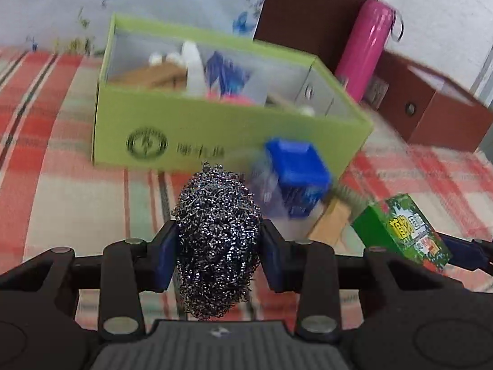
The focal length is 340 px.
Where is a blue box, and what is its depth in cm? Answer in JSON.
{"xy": [305, 179], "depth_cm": 28.4}
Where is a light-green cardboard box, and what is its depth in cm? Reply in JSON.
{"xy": [159, 130], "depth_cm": 28.3}
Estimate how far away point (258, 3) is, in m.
0.49
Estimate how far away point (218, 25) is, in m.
0.50
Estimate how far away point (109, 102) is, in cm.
25.4
